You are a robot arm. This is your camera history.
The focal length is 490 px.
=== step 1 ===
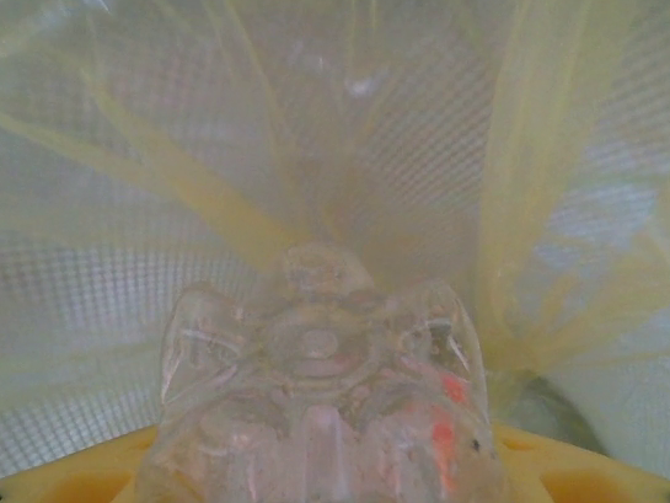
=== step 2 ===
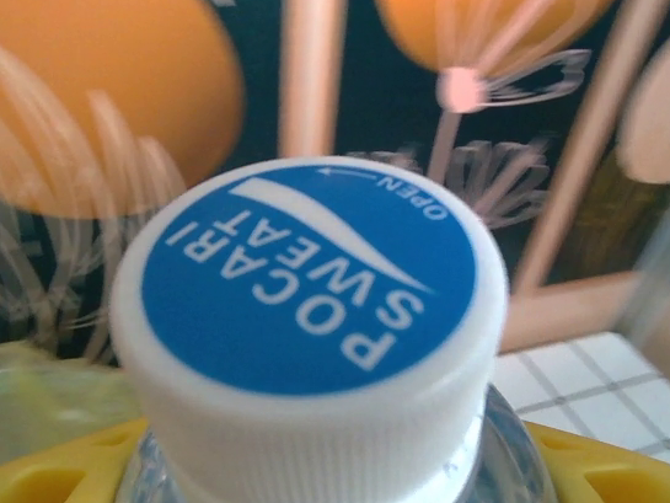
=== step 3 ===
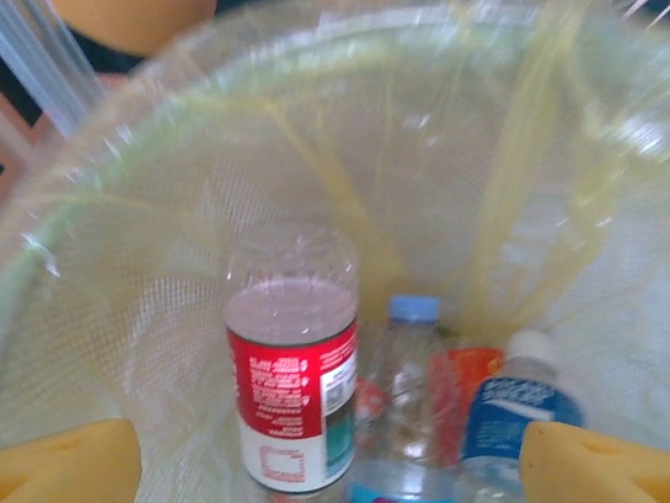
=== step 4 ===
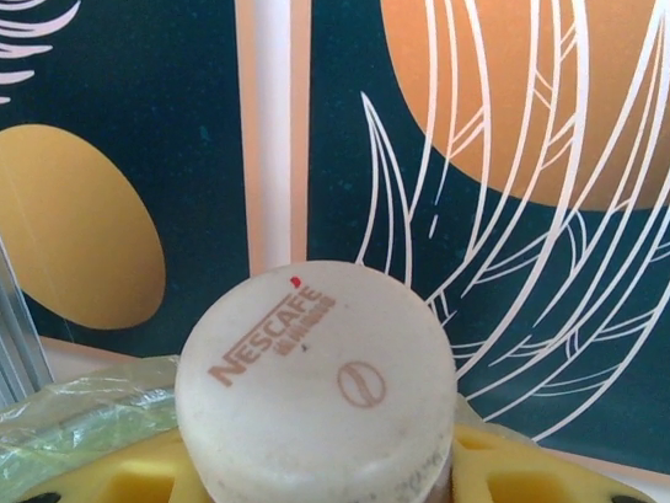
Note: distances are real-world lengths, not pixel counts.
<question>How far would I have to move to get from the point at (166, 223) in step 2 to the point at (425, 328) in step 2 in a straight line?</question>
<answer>About 0.04 m.</answer>
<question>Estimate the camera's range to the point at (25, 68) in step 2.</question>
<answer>About 0.34 m.</answer>
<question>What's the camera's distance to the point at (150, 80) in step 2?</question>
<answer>About 0.38 m.</answer>
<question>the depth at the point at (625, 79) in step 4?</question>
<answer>About 0.23 m.</answer>
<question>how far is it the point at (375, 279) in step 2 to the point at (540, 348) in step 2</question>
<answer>About 0.80 m.</answer>
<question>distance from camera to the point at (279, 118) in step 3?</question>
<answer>About 0.20 m.</answer>
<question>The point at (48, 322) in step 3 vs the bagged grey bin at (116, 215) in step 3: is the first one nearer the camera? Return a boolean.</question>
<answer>True</answer>
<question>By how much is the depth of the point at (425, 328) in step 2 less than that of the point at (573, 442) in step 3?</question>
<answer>0.02 m.</answer>
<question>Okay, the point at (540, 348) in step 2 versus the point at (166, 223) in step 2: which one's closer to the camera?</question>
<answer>The point at (166, 223) in step 2.</answer>
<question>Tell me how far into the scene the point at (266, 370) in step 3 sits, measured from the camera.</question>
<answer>About 0.21 m.</answer>
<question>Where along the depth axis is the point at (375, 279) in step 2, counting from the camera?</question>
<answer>About 0.06 m.</answer>
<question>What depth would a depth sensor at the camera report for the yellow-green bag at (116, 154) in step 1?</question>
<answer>About 0.10 m.</answer>
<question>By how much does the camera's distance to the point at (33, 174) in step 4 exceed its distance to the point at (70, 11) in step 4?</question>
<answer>About 0.07 m.</answer>
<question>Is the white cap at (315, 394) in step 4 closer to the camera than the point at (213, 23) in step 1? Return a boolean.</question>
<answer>True</answer>
